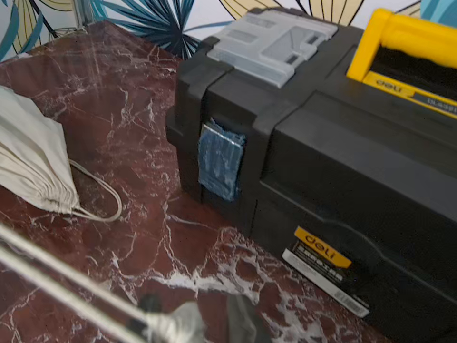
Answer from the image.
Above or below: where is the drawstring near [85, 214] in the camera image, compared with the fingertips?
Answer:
above
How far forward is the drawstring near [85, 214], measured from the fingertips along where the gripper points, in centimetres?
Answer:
approximately 24.3 cm
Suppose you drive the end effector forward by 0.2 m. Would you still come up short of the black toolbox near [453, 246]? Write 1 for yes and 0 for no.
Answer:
0
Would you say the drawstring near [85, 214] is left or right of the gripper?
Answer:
left
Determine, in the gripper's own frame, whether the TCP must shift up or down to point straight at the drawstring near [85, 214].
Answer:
down
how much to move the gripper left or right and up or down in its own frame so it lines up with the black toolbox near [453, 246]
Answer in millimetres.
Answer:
167 mm to the right, 68 mm down
